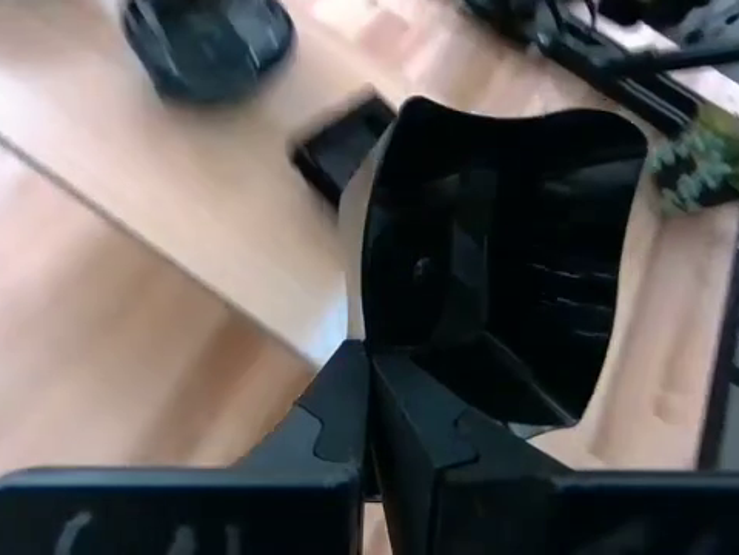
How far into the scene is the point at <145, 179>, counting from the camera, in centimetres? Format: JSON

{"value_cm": 24.4}

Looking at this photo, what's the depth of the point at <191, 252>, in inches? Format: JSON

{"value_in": 9.4}

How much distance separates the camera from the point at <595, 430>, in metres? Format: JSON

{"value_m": 0.445}

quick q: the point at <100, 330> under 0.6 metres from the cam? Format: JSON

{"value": true}

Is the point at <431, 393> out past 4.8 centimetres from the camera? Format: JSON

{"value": true}

